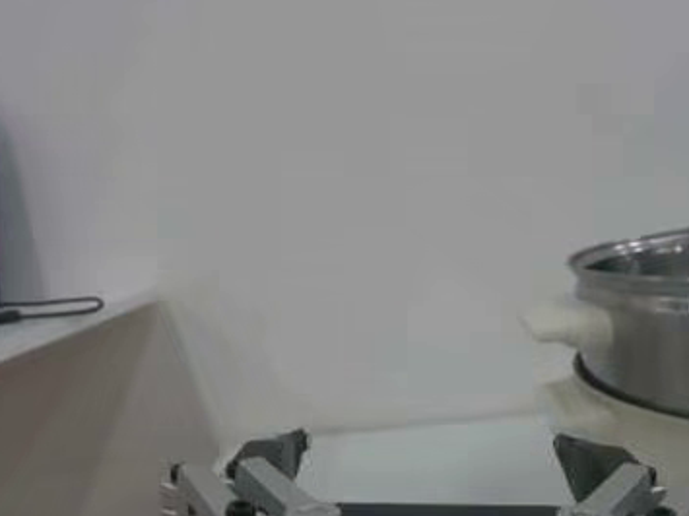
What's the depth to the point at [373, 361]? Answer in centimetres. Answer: About 76.8 centimetres.
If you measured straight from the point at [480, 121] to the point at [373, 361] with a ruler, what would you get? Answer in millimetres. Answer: About 308 millimetres.
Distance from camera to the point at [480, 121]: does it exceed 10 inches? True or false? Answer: True.
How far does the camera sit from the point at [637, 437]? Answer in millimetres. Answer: About 341 millimetres.
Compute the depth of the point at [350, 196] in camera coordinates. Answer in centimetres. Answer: About 76.0 centimetres.
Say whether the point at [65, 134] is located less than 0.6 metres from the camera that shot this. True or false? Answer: False.
